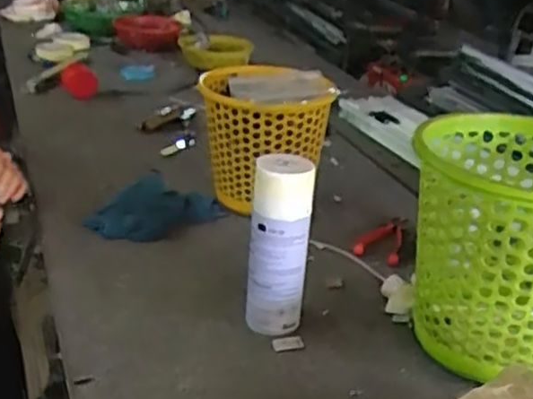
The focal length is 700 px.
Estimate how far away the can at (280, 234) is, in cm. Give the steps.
Opposite edges: (287, 153), (269, 336)
Actual size ≈ 20.4 cm
Size in the image = √((287 - 269)² + (336 - 153)²) = 184 px
Depth = focal length · actual size / size in the image = 700 · 20.4 / 184 = 77.6 cm
